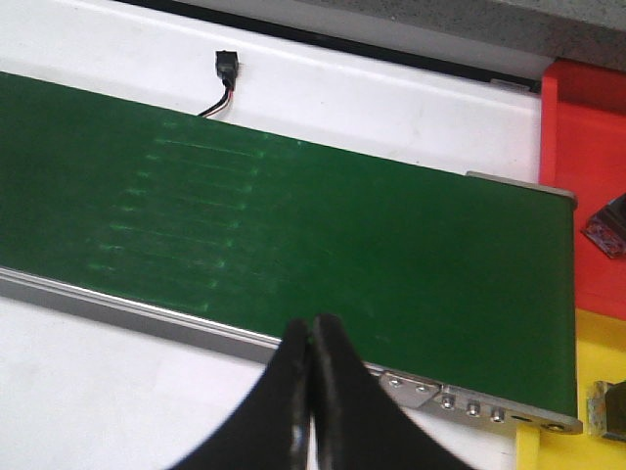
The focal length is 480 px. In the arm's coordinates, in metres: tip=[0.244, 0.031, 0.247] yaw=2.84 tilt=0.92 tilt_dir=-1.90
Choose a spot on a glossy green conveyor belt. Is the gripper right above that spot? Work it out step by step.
Glossy green conveyor belt: at (236, 225)
Where the gripper would land: (313, 451)
Error right in the image ≈ -0.049 m
Error up in the image ≈ 0.134 m
Image right, in the arm's axes = (cos(yaw), sin(yaw)) = (cos(2.84), sin(2.84)) = (-0.955, 0.297)
Image up, in the arm's axes = (-sin(yaw), cos(yaw)) = (-0.297, -0.955)
Move = error right × image right + error up × image up = -0.049 × (-0.955, 0.297) + 0.134 × (-0.297, -0.955) = (0.007, -0.143) m
Target = tip + move = (0.244, 0.031) + (0.007, -0.143) = (0.251, -0.112) m
Distance to move = √(0.007² + (-0.143)²) = 0.143 m
Lined up (within 0.02 m)? 0.143 ≥ 0.02, so no
